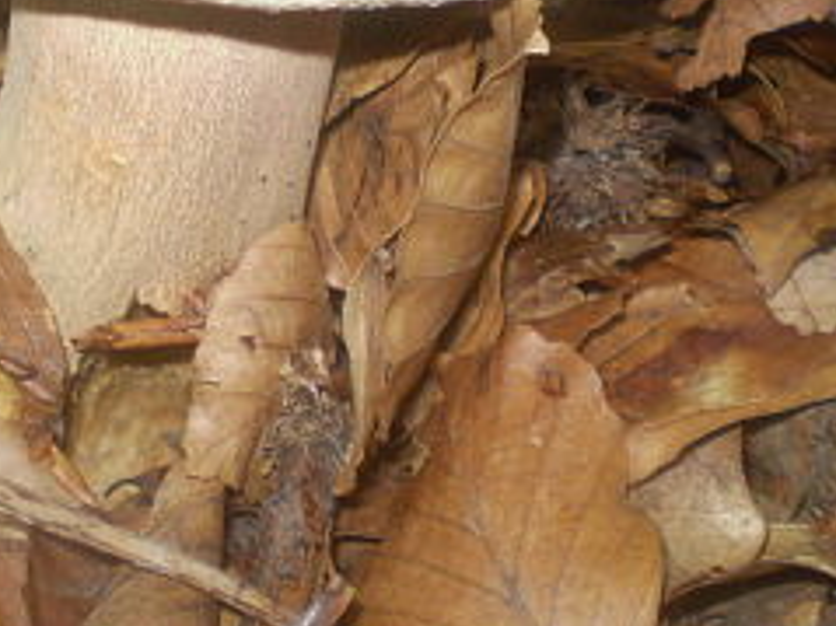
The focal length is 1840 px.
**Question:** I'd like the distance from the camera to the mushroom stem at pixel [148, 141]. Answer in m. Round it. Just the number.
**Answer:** 0.31

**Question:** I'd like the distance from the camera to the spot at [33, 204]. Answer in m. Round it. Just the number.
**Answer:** 0.31

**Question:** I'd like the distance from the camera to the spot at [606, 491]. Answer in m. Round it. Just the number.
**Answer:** 0.27

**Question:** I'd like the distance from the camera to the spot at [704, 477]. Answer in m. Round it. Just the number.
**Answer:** 0.29

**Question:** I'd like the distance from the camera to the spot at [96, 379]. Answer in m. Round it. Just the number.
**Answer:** 0.31

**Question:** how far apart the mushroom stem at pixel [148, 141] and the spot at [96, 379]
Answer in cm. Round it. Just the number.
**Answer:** 4

